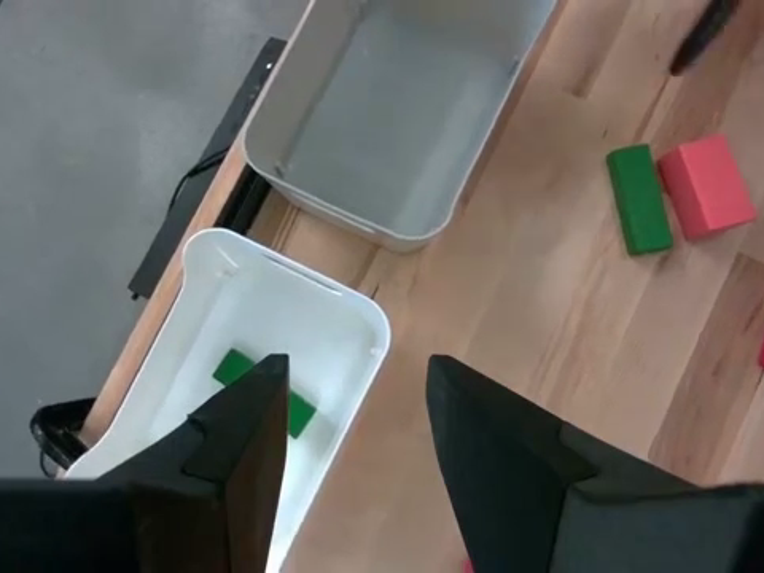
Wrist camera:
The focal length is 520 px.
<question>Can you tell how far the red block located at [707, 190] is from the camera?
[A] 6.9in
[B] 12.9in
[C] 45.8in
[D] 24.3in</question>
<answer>B</answer>
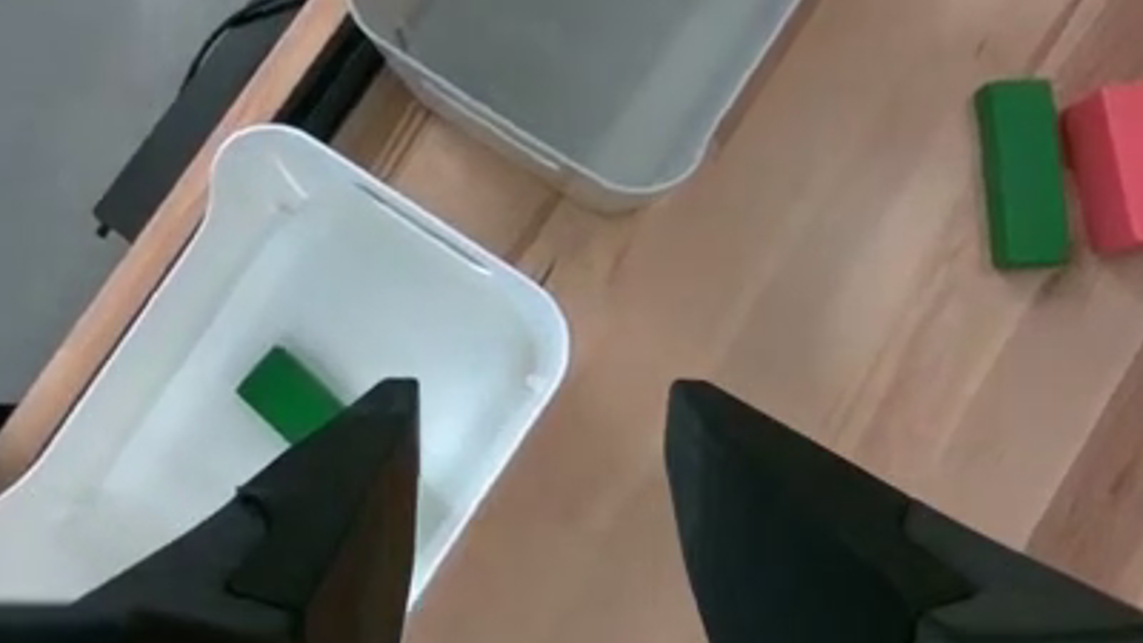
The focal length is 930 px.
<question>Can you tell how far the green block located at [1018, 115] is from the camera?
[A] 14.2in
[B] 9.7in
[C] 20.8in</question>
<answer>A</answer>
